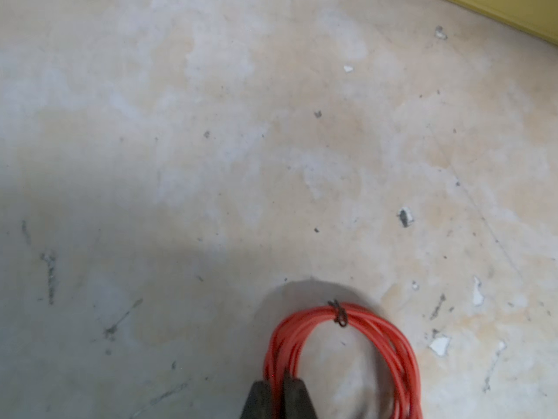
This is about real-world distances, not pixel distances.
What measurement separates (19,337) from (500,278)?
17.5 centimetres

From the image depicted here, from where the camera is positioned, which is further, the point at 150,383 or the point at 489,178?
the point at 489,178

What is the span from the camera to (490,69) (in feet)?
0.434

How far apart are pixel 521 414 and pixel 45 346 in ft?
0.557

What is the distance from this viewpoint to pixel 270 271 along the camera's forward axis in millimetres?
106

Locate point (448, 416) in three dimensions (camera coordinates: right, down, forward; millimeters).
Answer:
(61, 70, 100)

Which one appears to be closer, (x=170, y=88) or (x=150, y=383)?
(x=150, y=383)

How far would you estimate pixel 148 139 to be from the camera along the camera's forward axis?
114mm

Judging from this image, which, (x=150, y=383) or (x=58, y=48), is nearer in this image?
(x=150, y=383)

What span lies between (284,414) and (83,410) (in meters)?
0.069

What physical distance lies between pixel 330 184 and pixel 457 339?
2.86 inches

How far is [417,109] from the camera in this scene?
0.411ft

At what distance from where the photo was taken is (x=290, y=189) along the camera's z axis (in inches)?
4.47

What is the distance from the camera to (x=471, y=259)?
0.371ft

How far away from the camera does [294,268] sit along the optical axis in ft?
0.351

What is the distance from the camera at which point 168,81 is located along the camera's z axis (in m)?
0.119

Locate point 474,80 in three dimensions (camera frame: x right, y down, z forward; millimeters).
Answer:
(86, -52, 130)
